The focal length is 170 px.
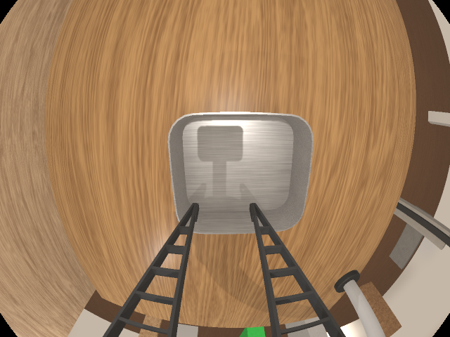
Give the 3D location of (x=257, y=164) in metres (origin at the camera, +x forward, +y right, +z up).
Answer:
(0.236, 0.046, 0.007)

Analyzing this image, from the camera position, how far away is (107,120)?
0.723 ft

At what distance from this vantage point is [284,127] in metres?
0.22

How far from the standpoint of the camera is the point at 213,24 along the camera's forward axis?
0.596 feet

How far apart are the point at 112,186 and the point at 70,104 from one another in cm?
19.4

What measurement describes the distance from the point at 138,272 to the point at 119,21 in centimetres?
53.7

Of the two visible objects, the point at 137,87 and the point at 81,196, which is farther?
the point at 81,196

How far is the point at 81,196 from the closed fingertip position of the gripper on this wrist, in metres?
0.33

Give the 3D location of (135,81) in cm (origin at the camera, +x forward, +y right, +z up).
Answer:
(20.5, -13.7, 13.3)

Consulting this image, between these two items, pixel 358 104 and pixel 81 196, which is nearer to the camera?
pixel 358 104

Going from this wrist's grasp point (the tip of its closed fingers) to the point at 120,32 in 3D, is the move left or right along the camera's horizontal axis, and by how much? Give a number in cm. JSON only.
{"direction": "left", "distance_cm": 17.9}

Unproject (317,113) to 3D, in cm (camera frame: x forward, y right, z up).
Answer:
(21.7, 14.1, 8.3)

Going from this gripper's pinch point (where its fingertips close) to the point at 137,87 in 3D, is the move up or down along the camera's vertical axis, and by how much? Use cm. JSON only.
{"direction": "up", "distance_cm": 15.5}

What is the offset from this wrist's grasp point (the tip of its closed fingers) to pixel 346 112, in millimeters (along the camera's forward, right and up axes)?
(72, 204, 126)

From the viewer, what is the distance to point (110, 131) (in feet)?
0.74

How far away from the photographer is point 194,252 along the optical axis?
0.936 ft

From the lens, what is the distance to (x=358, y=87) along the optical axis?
0.659 feet

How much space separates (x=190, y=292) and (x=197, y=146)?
35.4 centimetres

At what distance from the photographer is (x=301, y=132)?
7.68 inches

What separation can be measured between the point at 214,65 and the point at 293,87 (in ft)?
0.38

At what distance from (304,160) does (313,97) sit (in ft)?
0.34

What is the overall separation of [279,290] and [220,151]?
0.37m

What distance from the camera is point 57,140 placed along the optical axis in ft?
0.74

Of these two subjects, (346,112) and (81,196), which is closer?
(346,112)

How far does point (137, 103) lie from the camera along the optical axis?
214mm
